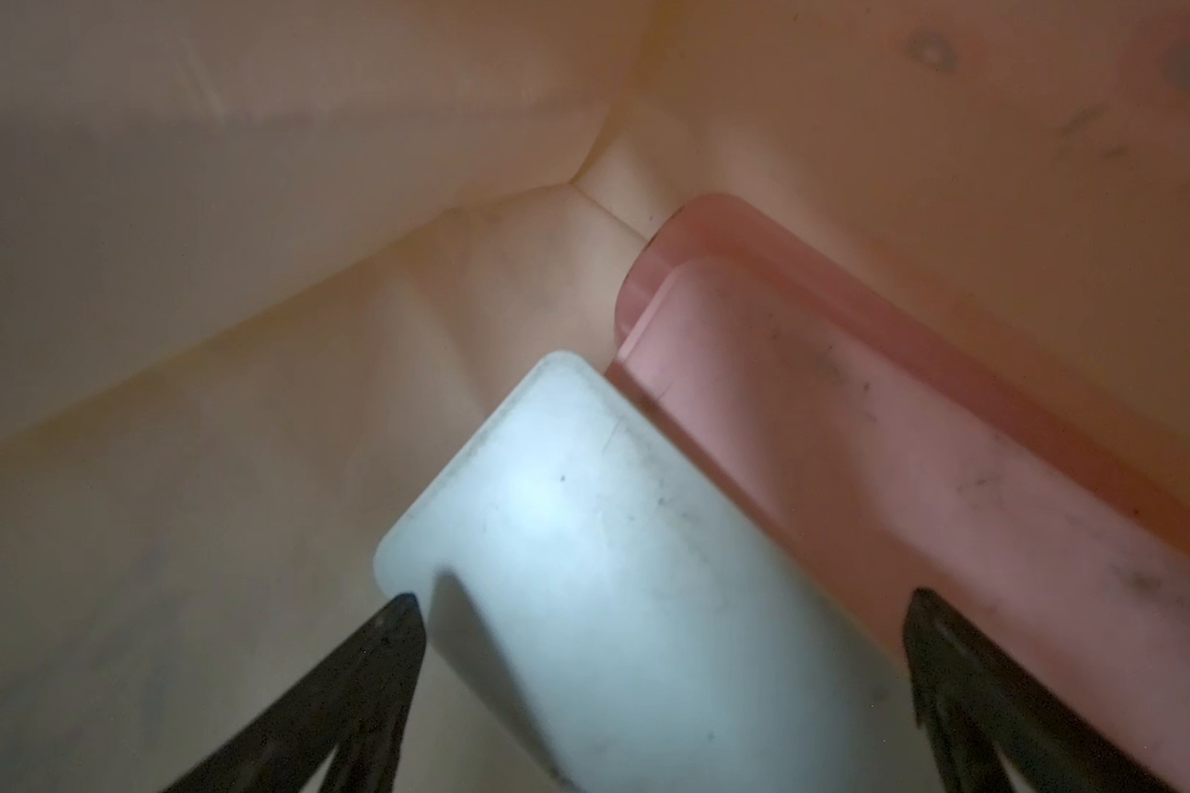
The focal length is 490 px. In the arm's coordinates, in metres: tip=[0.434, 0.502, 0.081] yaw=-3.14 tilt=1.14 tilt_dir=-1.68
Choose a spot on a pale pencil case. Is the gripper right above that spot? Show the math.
Pale pencil case: at (632, 562)
Going straight down, the gripper lands at: (644, 639)
Error right in the image ≈ -0.004 m
Error up in the image ≈ 0.013 m
Image right, in the arm's axes = (cos(yaw), sin(yaw)) = (cos(-3.14), sin(-3.14)) = (-1.000, -0.002)
Image up, in the arm's axes = (-sin(yaw), cos(yaw)) = (0.002, -1.000)
Move = error right * image right + error up * image up = -0.004 * (-1.000, -0.002) + 0.013 * (0.002, -1.000) = (0.004, -0.013) m
New position = tip + move = (0.434, 0.502) + (0.004, -0.013) = (0.438, 0.489) m
Length of the move = sqrt(0.004^2 + (-0.013)^2) = 0.014 m
Lined up (within 0.02 m)? 0.014 < 0.02, so yes
